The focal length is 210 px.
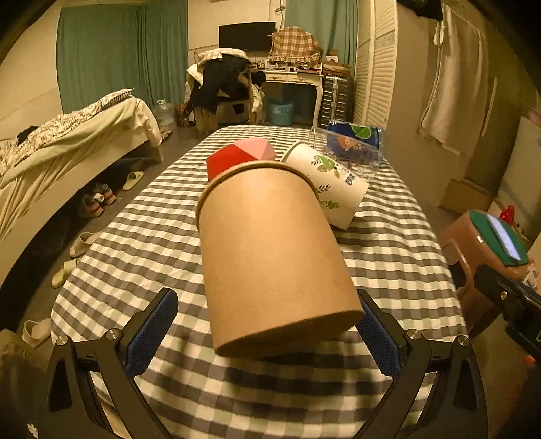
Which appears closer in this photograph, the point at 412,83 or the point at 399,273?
the point at 399,273

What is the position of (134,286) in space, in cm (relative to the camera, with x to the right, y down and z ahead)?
(-10.7, 4.6, 14.6)

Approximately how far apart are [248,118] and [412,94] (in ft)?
6.28

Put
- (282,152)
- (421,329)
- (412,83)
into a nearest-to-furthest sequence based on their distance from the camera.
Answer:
1. (421,329)
2. (282,152)
3. (412,83)

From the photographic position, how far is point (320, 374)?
10.0 centimetres

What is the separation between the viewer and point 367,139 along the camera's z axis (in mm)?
307

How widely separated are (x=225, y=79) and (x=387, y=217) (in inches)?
62.32

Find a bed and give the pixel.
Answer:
(68, 149)

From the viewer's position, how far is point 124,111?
0.96 meters

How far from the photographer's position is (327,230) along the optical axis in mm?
99

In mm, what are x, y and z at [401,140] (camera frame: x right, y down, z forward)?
(832, -545, 950)

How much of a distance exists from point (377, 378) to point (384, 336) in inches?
2.35

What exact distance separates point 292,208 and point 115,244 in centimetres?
19.3

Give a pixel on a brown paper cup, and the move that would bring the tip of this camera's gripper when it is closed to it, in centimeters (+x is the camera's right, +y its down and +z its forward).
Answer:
[271,250], offset (0.4, -2.7, -4.9)

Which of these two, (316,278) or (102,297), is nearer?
(316,278)

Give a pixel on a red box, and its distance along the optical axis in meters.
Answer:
(240, 157), 0.197 meters

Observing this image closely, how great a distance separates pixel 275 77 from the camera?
5.816 ft

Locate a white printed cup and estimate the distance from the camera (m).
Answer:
(330,187), 0.171 m

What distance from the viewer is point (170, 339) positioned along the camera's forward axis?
0.376 ft

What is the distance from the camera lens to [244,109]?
213.8 cm

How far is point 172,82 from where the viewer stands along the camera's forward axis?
2.40 meters
